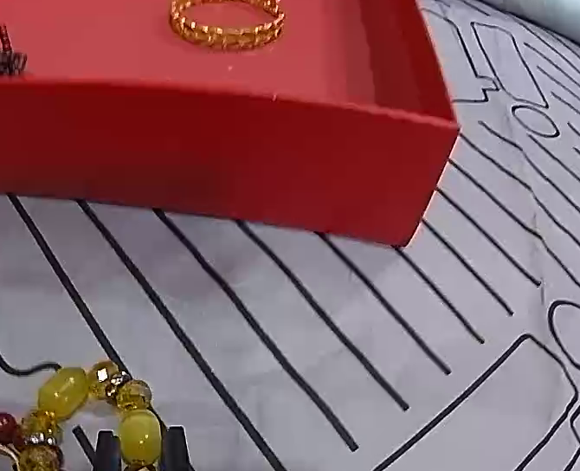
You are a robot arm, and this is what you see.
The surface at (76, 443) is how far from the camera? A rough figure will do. 117 mm
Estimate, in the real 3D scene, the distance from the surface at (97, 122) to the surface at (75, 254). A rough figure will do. 42 mm
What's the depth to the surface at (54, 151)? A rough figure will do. 147 mm
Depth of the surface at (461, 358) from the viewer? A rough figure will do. 151 mm
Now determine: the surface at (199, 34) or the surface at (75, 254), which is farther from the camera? The surface at (199, 34)
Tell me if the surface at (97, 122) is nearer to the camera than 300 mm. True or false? True
